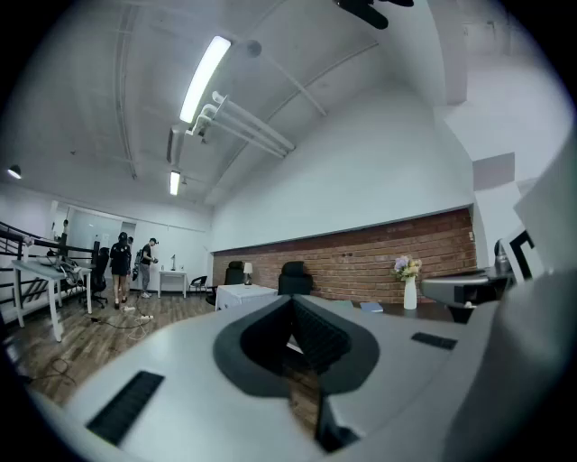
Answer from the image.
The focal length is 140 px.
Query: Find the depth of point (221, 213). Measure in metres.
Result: 3.741 m
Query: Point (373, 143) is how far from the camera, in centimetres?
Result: 105.6 cm
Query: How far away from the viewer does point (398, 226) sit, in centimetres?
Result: 97.8 cm
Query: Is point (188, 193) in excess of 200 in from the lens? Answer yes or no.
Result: No
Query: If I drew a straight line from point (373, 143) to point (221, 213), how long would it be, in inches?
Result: 154.4 in
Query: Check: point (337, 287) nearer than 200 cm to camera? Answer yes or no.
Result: Yes
